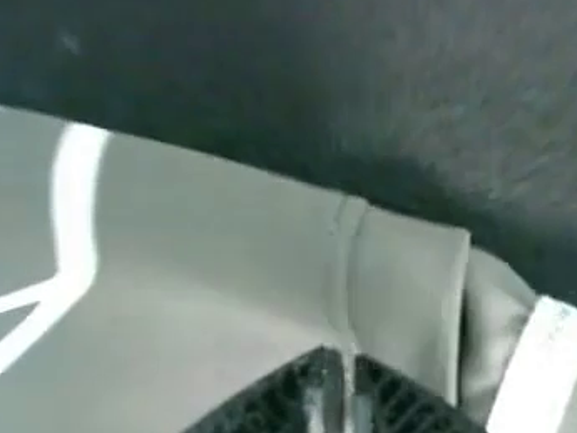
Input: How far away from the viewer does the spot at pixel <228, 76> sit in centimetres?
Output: 14.9
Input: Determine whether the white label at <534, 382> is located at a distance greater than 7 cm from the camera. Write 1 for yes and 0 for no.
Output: 1
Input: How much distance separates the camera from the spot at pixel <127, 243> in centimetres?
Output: 14.6
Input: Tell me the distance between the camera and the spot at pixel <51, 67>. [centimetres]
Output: 15.3
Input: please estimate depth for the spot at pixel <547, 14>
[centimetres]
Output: 13.9
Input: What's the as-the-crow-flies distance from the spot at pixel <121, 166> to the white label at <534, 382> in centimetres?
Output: 8.6
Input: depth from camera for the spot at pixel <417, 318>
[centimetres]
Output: 13.3
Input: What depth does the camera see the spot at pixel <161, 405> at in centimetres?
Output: 14.6
